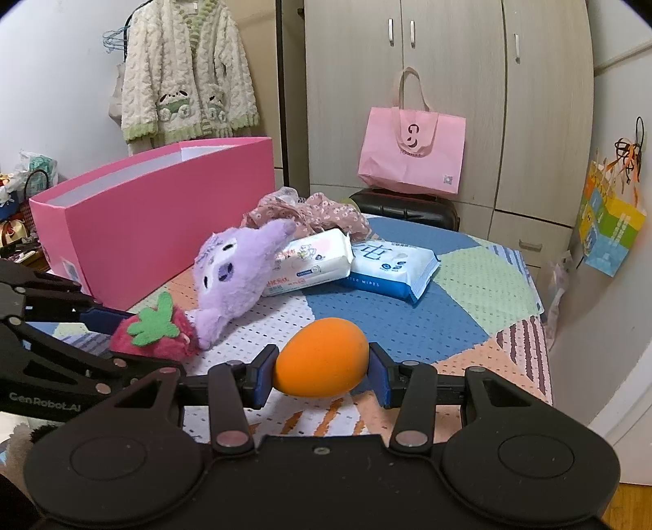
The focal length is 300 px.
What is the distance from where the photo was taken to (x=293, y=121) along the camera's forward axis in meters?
1.076

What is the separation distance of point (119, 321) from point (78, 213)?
90 mm

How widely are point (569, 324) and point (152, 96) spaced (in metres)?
1.583

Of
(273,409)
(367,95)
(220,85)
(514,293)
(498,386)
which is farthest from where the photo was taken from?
(220,85)

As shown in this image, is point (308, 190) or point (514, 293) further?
point (308, 190)

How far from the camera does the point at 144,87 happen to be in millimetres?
708

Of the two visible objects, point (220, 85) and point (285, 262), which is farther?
point (220, 85)

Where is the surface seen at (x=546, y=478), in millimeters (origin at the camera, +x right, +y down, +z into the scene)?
(40, 35, 34)

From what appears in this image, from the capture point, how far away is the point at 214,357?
7.69 inches

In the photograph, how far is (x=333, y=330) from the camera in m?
0.135

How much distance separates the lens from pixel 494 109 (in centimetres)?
74.0

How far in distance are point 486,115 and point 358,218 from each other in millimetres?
843

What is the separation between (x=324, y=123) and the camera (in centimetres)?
98.2

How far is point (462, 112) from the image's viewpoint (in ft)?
2.595

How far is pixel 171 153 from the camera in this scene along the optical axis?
43.4 cm

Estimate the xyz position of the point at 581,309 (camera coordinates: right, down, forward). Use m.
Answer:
(0.830, 0.081, 0.699)

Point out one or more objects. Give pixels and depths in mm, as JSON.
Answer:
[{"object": "patterned tablecloth", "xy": [408, 318], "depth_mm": 226}, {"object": "smooth orange egg-shaped foam ball", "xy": [321, 363], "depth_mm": 126}]

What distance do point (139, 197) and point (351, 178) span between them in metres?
0.934
